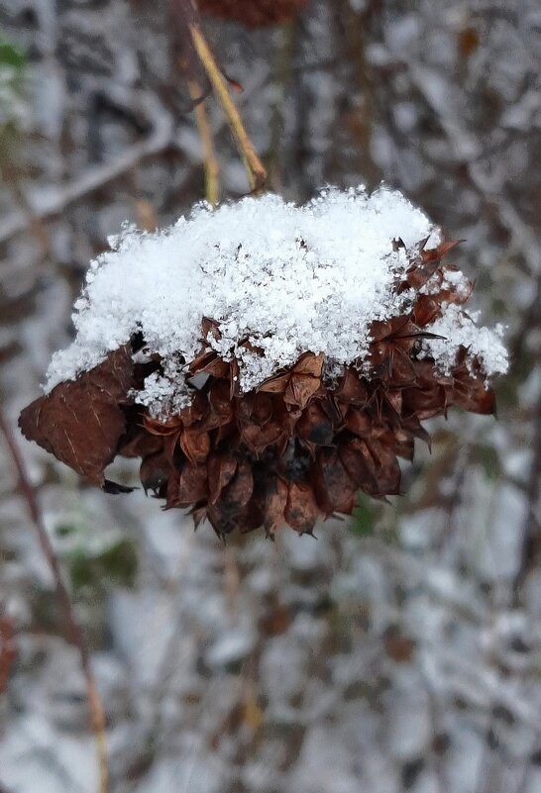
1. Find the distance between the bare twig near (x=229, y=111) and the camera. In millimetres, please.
The bare twig near (x=229, y=111) sits about 100mm away.
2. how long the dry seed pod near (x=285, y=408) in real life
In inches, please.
I'd put the dry seed pod near (x=285, y=408) at 2.0in.
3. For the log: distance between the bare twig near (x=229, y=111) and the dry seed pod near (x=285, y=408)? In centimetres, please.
I get 3.3cm.
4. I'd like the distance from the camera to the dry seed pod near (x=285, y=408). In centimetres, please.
Approximately 9.5cm.
